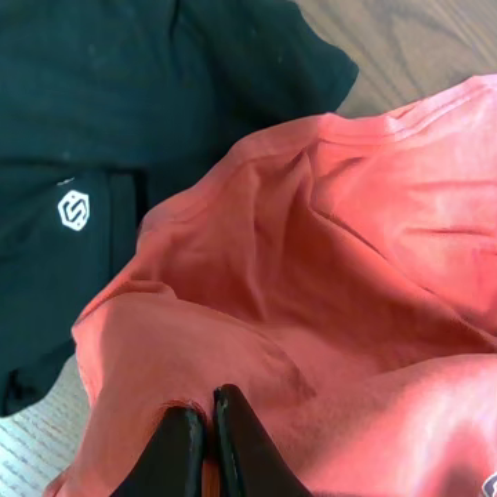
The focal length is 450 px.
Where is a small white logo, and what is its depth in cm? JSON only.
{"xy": [73, 207], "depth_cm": 22.5}
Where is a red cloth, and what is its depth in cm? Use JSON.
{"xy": [343, 282], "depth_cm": 29.0}
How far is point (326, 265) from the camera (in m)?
0.286
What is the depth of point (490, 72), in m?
0.363
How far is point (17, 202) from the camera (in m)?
0.231
